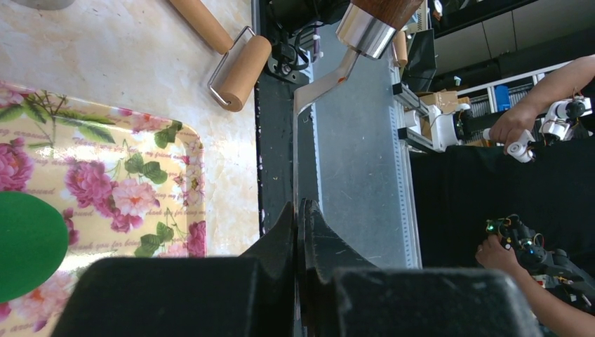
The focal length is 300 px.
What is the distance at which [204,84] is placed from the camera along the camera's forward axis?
32.5cm

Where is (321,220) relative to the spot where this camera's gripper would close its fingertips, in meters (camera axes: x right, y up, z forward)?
(0.008, -0.001, -0.029)

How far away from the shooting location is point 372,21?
9.6 centimetres

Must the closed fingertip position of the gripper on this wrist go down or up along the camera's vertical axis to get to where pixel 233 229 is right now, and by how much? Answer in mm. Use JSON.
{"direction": "down", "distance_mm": 46}

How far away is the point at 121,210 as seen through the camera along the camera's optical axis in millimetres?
235

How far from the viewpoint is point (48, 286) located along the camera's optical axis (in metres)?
0.193

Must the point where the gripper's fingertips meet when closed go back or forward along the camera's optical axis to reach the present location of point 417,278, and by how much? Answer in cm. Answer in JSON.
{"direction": "back", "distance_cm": 11.6}

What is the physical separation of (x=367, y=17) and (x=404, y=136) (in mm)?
740

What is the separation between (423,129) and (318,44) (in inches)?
24.48

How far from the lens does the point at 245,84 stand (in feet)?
1.093

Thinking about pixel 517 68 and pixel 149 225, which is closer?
pixel 149 225

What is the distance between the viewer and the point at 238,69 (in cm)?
33.6

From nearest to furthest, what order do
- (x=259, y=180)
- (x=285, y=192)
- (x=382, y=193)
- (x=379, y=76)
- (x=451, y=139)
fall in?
1. (x=259, y=180)
2. (x=285, y=192)
3. (x=382, y=193)
4. (x=379, y=76)
5. (x=451, y=139)

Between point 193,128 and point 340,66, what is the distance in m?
0.233

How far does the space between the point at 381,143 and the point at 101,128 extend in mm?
571

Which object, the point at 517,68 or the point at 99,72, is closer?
the point at 99,72

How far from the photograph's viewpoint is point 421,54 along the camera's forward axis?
305.7cm

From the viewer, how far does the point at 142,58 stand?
272mm

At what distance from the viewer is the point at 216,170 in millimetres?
321

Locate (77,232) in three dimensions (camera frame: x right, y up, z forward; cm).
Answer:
(-15.7, -4.4, 20.9)

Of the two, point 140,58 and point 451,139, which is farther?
point 451,139

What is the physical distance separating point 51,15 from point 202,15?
0.127 m

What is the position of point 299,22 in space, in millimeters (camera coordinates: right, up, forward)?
(-4, 200, 412)

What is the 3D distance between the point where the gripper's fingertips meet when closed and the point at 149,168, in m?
0.173

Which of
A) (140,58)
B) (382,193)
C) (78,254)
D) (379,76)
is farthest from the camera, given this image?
(379,76)

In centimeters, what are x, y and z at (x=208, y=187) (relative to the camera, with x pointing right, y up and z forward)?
(-9.6, -2.0, 31.0)

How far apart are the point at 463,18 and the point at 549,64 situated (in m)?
0.995
